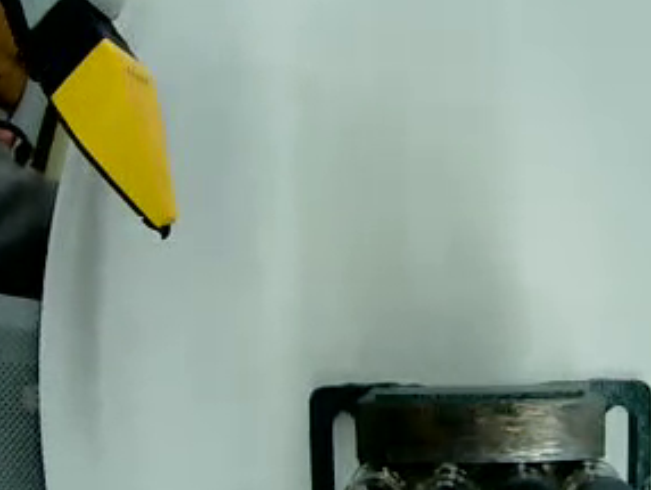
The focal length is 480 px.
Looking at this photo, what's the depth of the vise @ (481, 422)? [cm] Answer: Around 13.5 cm
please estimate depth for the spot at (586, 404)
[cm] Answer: Around 12.7 cm
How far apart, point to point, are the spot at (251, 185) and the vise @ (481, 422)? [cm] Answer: Around 15.2 cm
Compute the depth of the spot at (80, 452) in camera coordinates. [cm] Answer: Around 23.2 cm
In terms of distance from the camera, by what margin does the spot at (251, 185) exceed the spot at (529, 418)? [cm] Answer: Around 10.1 cm
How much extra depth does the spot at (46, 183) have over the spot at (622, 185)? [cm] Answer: Around 22.0 cm
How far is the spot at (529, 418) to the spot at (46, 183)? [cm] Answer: Around 43.5 cm
